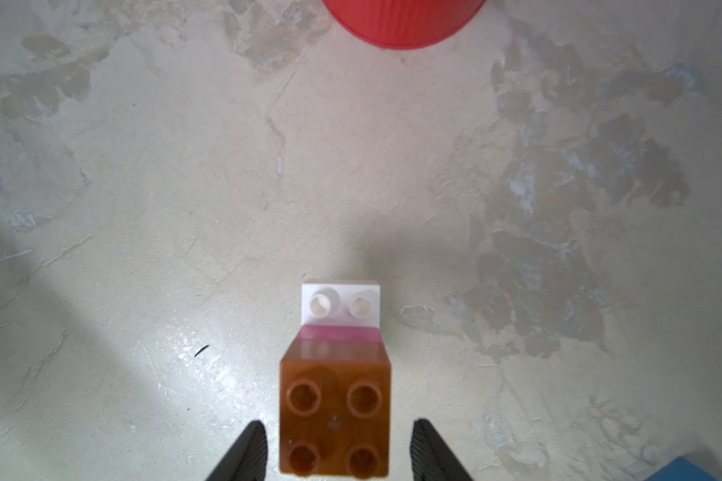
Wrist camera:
The distance from the fingertips to the brown brick at column 335, row 412 is 16 mm.
